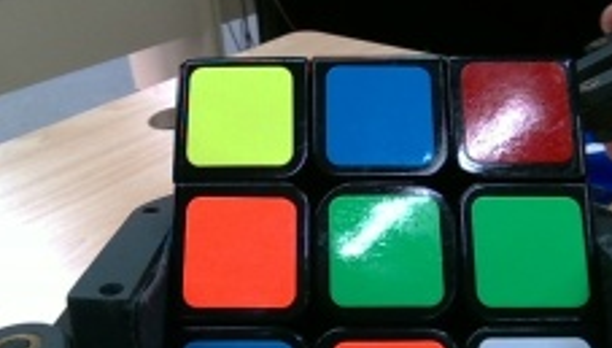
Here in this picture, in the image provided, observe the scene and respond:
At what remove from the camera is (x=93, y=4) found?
1.66 meters

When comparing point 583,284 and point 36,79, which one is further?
point 36,79

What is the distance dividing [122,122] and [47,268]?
7.89 inches

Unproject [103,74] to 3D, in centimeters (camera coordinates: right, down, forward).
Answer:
(-64.0, -31.3, 188.6)

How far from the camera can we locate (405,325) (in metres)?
0.08

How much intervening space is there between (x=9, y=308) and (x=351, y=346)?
271 millimetres

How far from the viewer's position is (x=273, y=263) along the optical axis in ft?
0.28

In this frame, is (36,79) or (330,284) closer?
(330,284)

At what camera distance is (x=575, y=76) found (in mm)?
94

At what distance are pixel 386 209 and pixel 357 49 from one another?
56.6cm

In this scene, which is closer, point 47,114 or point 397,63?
point 397,63

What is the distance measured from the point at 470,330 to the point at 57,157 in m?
0.43

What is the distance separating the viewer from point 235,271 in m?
0.09

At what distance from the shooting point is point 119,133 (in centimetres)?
48.4

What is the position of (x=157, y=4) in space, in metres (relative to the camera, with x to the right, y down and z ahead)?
(-0.447, -0.508, 1.813)

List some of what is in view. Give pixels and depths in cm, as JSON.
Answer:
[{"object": "multicoloured plastic puzzle cube", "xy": [384, 260], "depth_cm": 8.6}]

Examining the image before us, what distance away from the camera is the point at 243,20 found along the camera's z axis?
6.611ft

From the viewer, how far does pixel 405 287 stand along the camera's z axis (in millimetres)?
85
